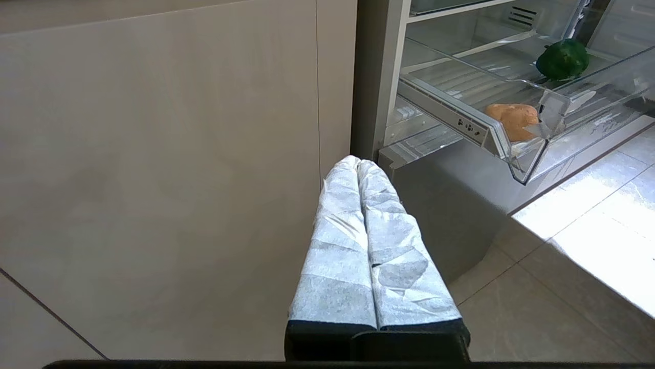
Input: Along the viewing direction, how far away is the point at 478,230?
Output: 107.5 centimetres.
Input: How far is the beige cabinet panel at 153,154 located from the point at 147,198?
Output: 7.3 centimetres.
Input: Between the point at 554,232 and the beige cabinet panel at 153,154, which is at greater depth?
Output: The point at 554,232.
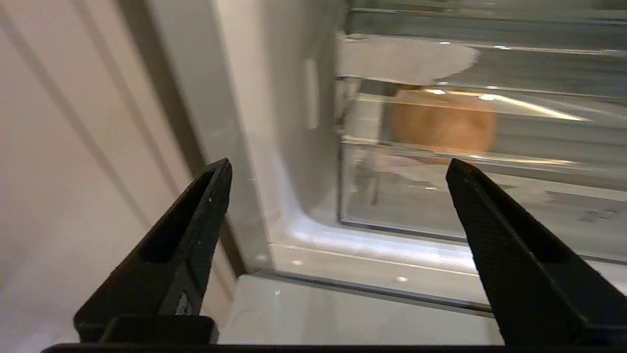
Input: Along the viewing direction, how far away is the point at 277,287?
Output: 25.9 centimetres.
Input: How far is the point at 277,287 located from the point at 300,294?
Output: 1.9 centimetres.
Input: Between the point at 300,294 and the point at 218,42, which is at greater depth?
Output: The point at 300,294.
